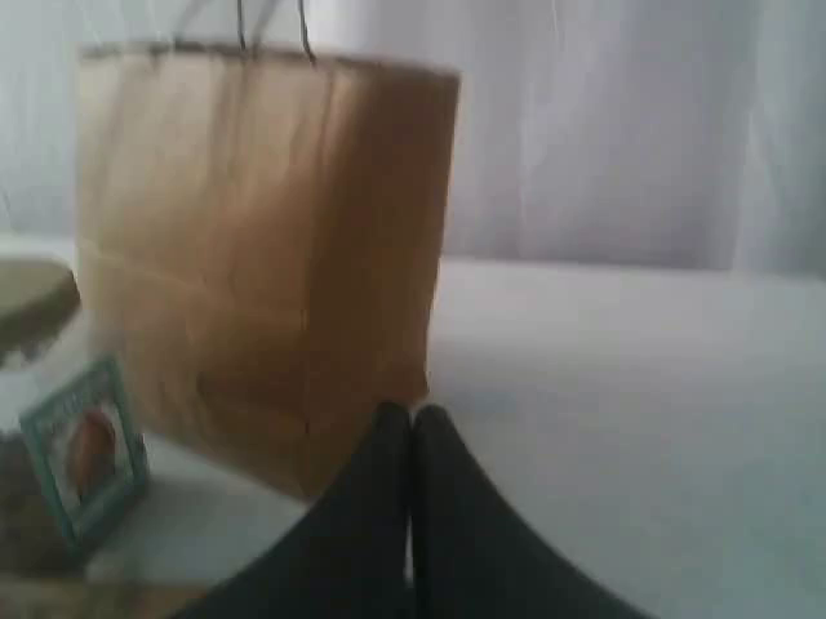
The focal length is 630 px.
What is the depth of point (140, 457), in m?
0.377
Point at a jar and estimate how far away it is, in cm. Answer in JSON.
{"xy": [29, 286], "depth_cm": 28.6}
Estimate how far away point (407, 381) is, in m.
0.450
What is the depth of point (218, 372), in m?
0.388
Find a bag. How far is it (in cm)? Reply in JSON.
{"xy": [258, 245], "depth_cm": 34.3}
